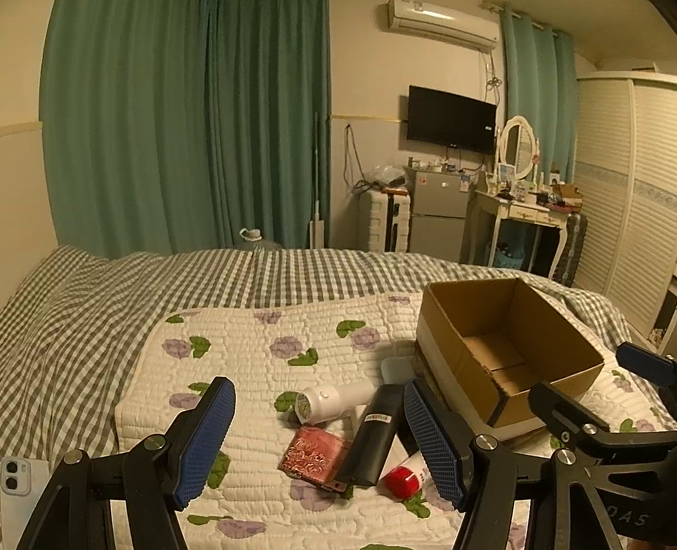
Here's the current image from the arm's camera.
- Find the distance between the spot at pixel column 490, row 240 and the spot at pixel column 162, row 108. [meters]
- Somewhere around 2.29 m.
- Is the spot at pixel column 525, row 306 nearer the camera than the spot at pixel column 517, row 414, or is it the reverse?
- The spot at pixel column 517, row 414, it seems.
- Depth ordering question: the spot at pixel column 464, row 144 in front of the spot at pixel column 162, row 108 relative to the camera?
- nope
